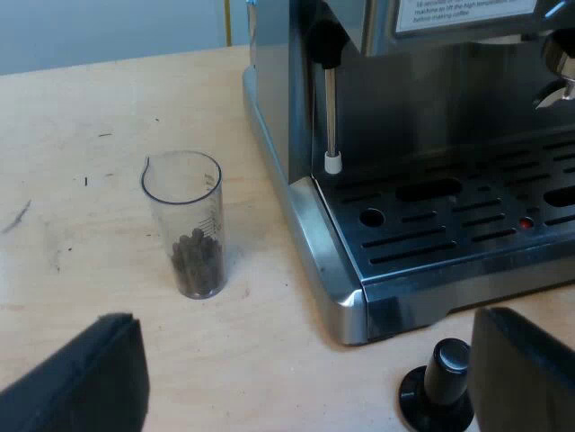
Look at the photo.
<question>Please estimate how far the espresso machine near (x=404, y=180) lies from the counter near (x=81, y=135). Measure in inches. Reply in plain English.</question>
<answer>Approximately 13.0 inches.</answer>
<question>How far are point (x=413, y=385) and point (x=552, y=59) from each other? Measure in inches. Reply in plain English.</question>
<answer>Estimated: 9.1 inches.</answer>
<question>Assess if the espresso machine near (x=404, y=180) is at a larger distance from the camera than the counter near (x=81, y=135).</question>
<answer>no</answer>
